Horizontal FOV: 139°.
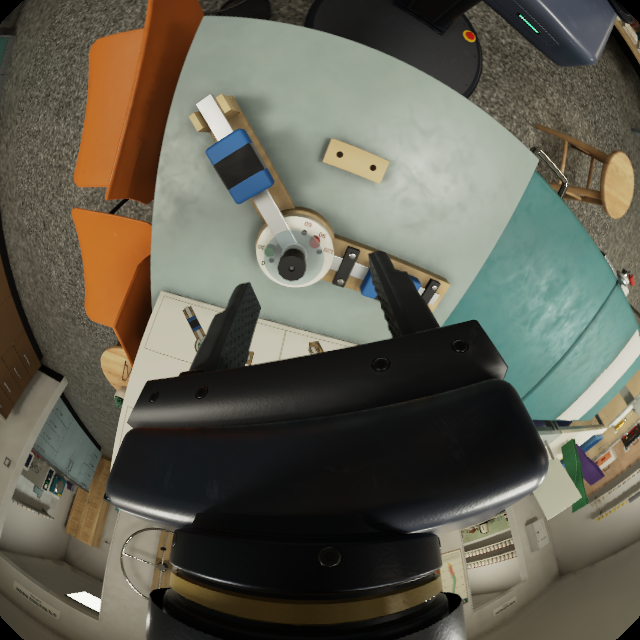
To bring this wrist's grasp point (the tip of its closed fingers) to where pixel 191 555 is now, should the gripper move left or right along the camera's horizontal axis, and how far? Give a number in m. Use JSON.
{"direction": "left", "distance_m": 0.016}

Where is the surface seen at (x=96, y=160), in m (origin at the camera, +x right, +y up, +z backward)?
(-0.631, 0.451, -0.451)

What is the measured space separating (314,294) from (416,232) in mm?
166

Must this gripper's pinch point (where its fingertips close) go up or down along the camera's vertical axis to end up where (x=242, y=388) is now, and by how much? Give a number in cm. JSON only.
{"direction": "down", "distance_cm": 4.1}

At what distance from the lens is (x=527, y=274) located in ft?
1.38

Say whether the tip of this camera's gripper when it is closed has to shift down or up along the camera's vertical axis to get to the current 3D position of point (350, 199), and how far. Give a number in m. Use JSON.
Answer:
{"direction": "up", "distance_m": 0.122}

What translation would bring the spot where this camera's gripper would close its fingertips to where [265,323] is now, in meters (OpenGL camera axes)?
(-0.078, -0.028, -0.239)

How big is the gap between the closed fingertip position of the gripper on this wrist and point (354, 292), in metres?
0.23

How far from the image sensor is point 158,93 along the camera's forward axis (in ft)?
0.73

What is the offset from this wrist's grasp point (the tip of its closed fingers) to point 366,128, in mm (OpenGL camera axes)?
(58, 193, -84)

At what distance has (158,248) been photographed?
322 millimetres

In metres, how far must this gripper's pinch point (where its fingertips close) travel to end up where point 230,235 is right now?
0.22

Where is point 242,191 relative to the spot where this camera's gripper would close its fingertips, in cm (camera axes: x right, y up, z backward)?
(-7.2, 10.5, -7.8)

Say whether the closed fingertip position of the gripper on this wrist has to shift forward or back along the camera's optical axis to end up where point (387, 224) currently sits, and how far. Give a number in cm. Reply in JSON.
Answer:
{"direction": "forward", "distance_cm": 15.7}

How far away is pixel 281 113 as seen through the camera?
0.745ft

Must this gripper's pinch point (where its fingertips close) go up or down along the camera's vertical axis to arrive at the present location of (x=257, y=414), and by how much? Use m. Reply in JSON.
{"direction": "down", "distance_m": 0.045}

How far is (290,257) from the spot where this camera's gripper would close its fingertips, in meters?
0.12

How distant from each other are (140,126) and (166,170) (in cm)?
9.0

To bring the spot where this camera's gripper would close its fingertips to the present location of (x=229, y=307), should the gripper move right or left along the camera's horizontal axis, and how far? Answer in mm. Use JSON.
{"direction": "left", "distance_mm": 42}

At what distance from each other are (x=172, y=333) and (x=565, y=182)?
76.8 centimetres
